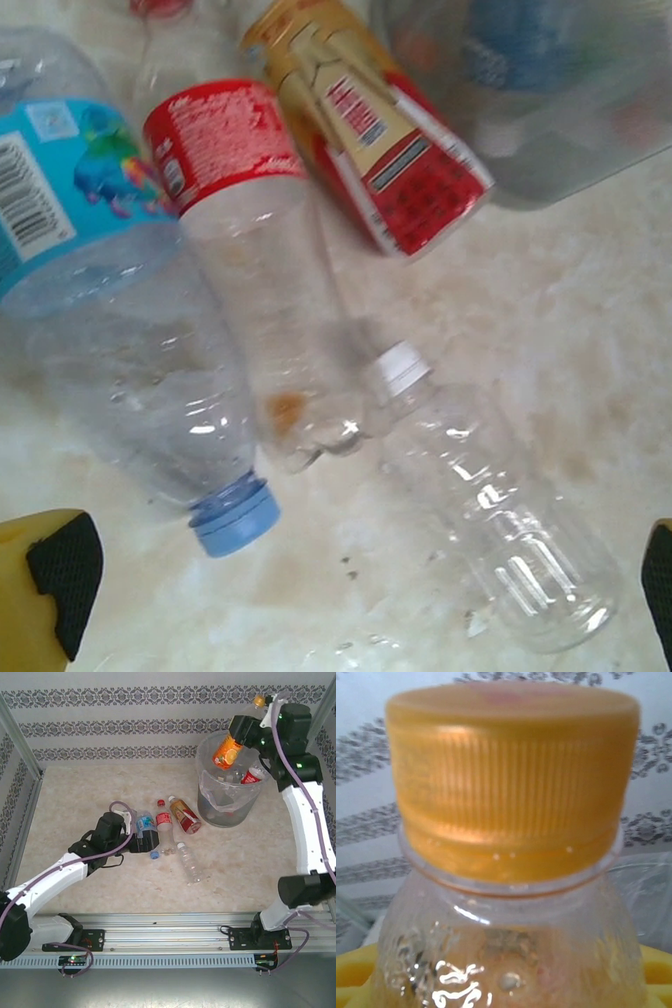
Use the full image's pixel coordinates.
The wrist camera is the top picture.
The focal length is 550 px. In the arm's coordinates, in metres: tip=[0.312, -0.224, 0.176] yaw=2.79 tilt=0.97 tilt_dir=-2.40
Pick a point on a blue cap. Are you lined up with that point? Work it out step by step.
Blue cap: at (234, 516)
Going straight down, the gripper lands at: (147, 544)
Gap right in the picture ≈ 0.019 m
Gap up in the picture ≈ 0.010 m
Picture right, in the arm's axes = (cos(yaw), sin(yaw)) = (cos(2.79), sin(2.79)) = (-0.939, 0.344)
Picture up, in the arm's axes = (-sin(yaw), cos(yaw)) = (-0.344, -0.939)
Move = gap right · picture right + gap up · picture up = 0.019 · (-0.939, 0.344) + 0.010 · (-0.344, -0.939) = (-0.021, -0.003) m
Target = tip + move = (0.312, -0.224) + (-0.021, -0.003) = (0.291, -0.227) m
Distance to move = √((-0.021)² + (-0.003)²) = 0.021 m
Lined up (within 0.02 m)? 0.021 ≥ 0.02, so no
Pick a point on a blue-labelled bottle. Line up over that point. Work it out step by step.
Blue-labelled bottle: at (84, 238)
Going straight down, the gripper lands at: (147, 544)
Gap right in the picture ≈ -0.048 m
Gap up in the picture ≈ 0.090 m
Picture right, in the arm's axes = (cos(yaw), sin(yaw)) = (cos(2.79), sin(2.79)) = (-0.939, 0.344)
Picture up, in the arm's axes = (-sin(yaw), cos(yaw)) = (-0.344, -0.939)
Move = gap right · picture right + gap up · picture up = -0.048 · (-0.939, 0.344) + 0.090 · (-0.344, -0.939) = (0.014, -0.101) m
Target = tip + move = (0.312, -0.224) + (0.014, -0.101) = (0.326, -0.325) m
Distance to move = √(0.014² + (-0.101)²) = 0.102 m
Lined up before moving (within 0.02 m)? 0.102 ≥ 0.02, so no
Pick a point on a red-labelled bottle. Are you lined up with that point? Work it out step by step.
Red-labelled bottle: at (258, 279)
Going straight down, the gripper lands at: (147, 544)
Gap right in the picture ≈ 0.035 m
Gap up in the picture ≈ 0.127 m
Picture right, in the arm's axes = (cos(yaw), sin(yaw)) = (cos(2.79), sin(2.79)) = (-0.939, 0.344)
Picture up, in the arm's axes = (-sin(yaw), cos(yaw)) = (-0.344, -0.939)
Move = gap right · picture right + gap up · picture up = 0.035 · (-0.939, 0.344) + 0.127 · (-0.344, -0.939) = (-0.077, -0.107) m
Target = tip + move = (0.312, -0.224) + (-0.077, -0.107) = (0.235, -0.331) m
Distance to move = √((-0.077)² + (-0.107)²) = 0.132 m
Lined up (within 0.02 m)? 0.132 ≥ 0.02, so no
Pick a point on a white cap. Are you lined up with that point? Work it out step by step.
White cap: at (402, 368)
Going straight down, the gripper lands at: (147, 544)
Gap right in the picture ≈ 0.098 m
Gap up in the picture ≈ 0.082 m
Picture right, in the arm's axes = (cos(yaw), sin(yaw)) = (cos(2.79), sin(2.79)) = (-0.939, 0.344)
Picture up, in the arm's axes = (-sin(yaw), cos(yaw)) = (-0.344, -0.939)
Move = gap right · picture right + gap up · picture up = 0.098 · (-0.939, 0.344) + 0.082 · (-0.344, -0.939) = (-0.120, -0.043) m
Target = tip + move = (0.312, -0.224) + (-0.120, -0.043) = (0.192, -0.267) m
Distance to move = √((-0.120)² + (-0.043)²) = 0.127 m
Lined up (within 0.02 m)? 0.127 ≥ 0.02, so no
